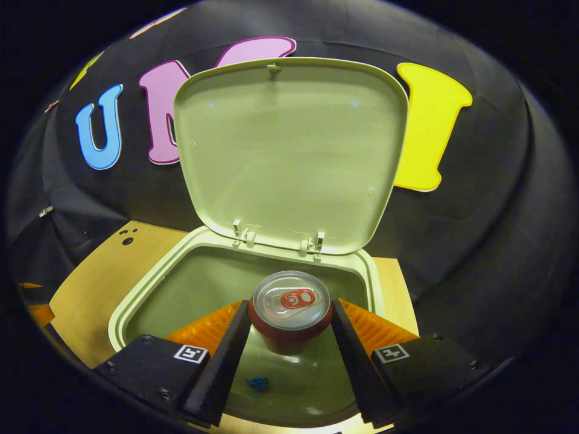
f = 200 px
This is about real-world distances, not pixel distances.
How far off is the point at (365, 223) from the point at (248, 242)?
~12.0 centimetres
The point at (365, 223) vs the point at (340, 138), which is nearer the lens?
The point at (340, 138)
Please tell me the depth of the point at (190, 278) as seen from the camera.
~19.8 centimetres
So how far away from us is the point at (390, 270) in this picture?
~48.5 centimetres
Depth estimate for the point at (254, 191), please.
~17.1 centimetres
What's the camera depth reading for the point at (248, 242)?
~20.0 centimetres
